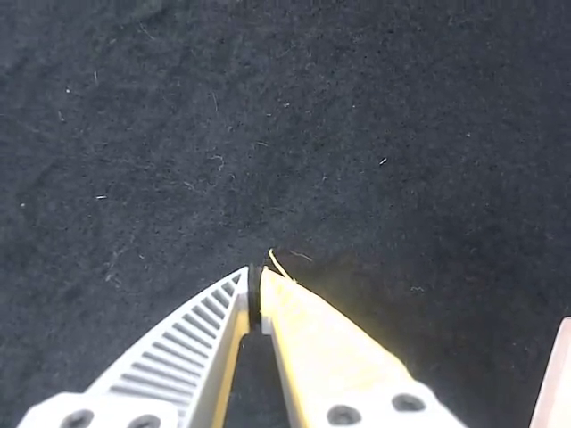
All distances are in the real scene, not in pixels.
The Euclidean distance from the spot at <557, 269> to the spot at <52, 246> measures 20 cm.
Looking through the camera, the spot at <557, 269> is about 17 cm away.
Between the spot at <422, 70> and the spot at <52, 246>, the one lying at greater depth is the spot at <422, 70>.
Between the spot at <542, 126> and the spot at <399, 401>, the lens is nearest to the spot at <399, 401>.
The distance from the camera to the spot at <273, 283> comes out to 12 cm.
The spot at <488, 120> sits 18 cm from the camera.
The straight-line distance between the spot at <399, 401> and the spot at <488, 120> is 15 cm.
